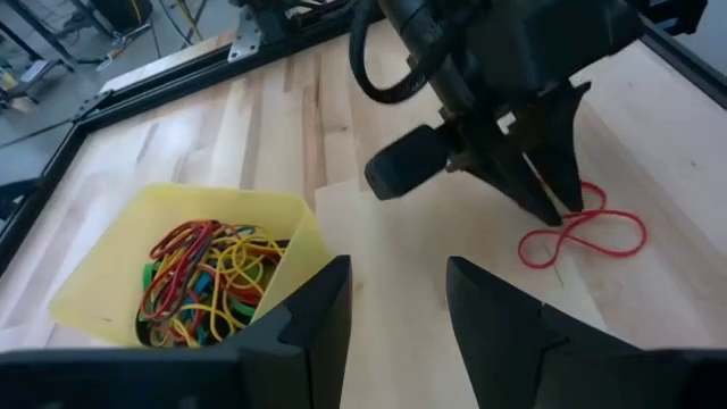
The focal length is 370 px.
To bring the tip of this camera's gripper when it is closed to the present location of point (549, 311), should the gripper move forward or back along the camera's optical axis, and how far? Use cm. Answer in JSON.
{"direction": "back", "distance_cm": 3.9}

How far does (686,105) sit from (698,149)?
0.045m

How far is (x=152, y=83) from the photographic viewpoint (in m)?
0.589

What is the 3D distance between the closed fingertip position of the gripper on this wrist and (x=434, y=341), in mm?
140

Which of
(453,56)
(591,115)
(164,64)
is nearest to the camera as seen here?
(453,56)

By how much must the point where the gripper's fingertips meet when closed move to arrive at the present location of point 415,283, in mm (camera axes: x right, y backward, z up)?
(24, -148, -34)

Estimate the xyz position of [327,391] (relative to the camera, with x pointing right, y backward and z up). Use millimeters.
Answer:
(-8, -73, -37)

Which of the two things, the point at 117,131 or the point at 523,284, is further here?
the point at 117,131

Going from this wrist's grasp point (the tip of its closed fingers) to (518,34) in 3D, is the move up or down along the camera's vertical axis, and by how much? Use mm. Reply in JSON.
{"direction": "up", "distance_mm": 96}

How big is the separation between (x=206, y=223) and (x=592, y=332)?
0.285 m

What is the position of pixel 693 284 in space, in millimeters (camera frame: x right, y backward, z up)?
(182, -202, -43)

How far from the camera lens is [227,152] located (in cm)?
42.9

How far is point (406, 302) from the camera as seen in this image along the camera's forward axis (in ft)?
0.824

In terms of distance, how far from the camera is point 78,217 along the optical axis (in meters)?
0.449

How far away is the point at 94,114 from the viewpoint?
1.909ft

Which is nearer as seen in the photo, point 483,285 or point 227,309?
point 483,285

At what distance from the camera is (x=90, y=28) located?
3840 mm

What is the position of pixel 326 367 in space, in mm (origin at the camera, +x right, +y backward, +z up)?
(-8, -71, -31)

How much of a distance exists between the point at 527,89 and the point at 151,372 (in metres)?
0.184

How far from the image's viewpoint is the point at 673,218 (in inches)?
8.90

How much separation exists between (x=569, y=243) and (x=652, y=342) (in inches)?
2.71

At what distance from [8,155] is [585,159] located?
3868 mm

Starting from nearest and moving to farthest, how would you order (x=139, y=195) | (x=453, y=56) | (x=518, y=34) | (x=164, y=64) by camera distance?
(x=518, y=34), (x=453, y=56), (x=139, y=195), (x=164, y=64)

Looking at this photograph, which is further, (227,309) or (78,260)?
(78,260)

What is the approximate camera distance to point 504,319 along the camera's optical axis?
0.229 ft

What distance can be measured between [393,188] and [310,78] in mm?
318

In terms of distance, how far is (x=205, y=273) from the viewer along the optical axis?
26.6cm
